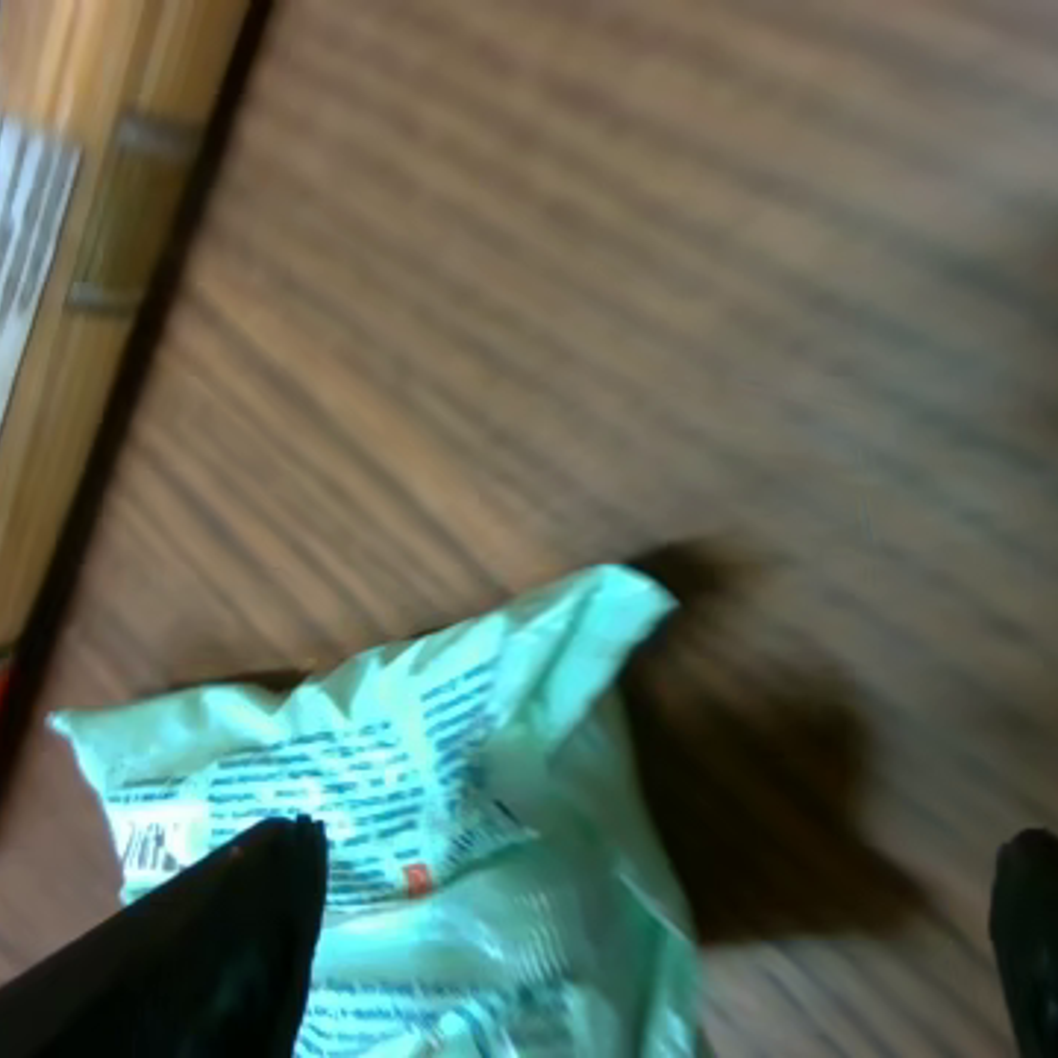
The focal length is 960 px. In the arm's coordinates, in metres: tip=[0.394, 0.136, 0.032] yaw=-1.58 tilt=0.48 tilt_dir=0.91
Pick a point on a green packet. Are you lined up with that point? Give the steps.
Green packet: pixel (506, 930)
Spot straight below the gripper: (764, 747)
Error right in the picture ≈ -0.020 m
Error up in the picture ≈ -0.013 m
Picture right, in the arm's axes = (cos(yaw), sin(yaw)) = (cos(-1.58), sin(-1.58)) = (-0.009, -1.000)
Picture up, in the arm's axes = (-sin(yaw), cos(yaw)) = (1.000, -0.009)
Move = error right · picture right + error up · picture up = -0.020 · (-0.009, -1.000) + (-0.013) · (1.000, -0.009) = (-0.013, 0.020) m
Goal = tip + move = (0.394, 0.136) + (-0.013, 0.020) = (0.381, 0.156) m
Length of the move = √((-0.013)² + 0.020²) = 0.024 m
Lined up (within 0.02 m)? 0.024 ≥ 0.02, so no
